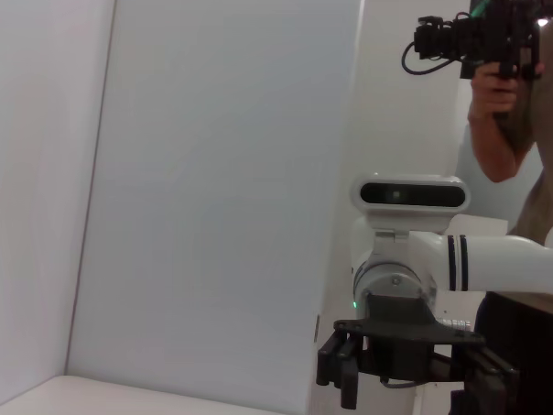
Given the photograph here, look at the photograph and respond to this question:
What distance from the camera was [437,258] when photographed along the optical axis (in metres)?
0.555

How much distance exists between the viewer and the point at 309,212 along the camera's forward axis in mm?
849

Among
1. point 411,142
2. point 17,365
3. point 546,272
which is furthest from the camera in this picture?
point 411,142

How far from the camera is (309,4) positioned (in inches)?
33.33

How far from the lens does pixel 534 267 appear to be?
1.764 ft

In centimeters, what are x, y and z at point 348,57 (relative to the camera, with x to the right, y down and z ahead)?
(10.8, -22.7, 84.4)

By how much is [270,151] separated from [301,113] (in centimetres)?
7.5

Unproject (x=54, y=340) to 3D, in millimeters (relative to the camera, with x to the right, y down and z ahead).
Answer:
(-326, 195, 826)

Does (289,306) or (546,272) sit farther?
(289,306)

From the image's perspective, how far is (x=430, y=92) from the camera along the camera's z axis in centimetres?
178.3

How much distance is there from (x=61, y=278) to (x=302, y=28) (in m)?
0.518

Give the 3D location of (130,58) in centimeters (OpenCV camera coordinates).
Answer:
(-22.7, -23.3, 87.4)

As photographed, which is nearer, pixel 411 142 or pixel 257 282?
pixel 257 282

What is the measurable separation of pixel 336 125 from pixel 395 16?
3.574ft

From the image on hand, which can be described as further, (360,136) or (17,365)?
(360,136)

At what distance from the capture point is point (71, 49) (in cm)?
77.2

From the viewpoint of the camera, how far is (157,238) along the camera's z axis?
873 millimetres

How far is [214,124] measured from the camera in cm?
86.3

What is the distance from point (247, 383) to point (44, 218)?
1.250 feet

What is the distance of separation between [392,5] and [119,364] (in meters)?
1.406

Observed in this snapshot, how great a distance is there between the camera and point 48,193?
0.765 meters

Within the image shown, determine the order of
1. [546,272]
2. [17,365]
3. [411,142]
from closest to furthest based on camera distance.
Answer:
1. [546,272]
2. [17,365]
3. [411,142]

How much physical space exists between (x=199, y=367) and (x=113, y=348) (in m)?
0.138
